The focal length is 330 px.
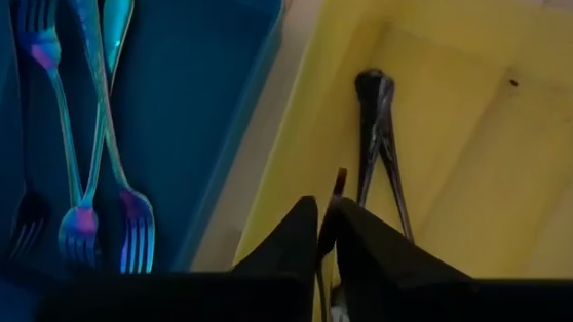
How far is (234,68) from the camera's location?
21.6 cm

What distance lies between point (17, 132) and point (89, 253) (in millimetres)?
99

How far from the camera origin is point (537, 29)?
0.191 meters

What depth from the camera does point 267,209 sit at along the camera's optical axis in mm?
229

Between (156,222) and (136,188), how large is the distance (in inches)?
1.08

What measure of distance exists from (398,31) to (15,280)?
312 mm

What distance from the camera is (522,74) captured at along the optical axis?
19.6cm

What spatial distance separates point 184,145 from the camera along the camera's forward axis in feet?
0.748

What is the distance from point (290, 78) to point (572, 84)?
175mm

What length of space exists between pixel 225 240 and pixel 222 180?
4.3 cm

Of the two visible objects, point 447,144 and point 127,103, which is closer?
point 447,144

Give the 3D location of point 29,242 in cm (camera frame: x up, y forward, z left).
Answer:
(-5.8, 24.4, 18.3)

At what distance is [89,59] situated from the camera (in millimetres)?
217

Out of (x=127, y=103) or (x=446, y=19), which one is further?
(x=127, y=103)

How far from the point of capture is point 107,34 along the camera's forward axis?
215mm

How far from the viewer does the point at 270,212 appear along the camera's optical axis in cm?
22.9

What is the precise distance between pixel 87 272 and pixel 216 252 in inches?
3.59

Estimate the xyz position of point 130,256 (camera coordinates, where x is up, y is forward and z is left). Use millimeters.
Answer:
(-66, 235, 107)

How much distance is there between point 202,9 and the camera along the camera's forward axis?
8.38 inches

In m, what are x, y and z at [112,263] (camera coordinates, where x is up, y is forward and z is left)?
(-0.072, 0.241, 0.123)
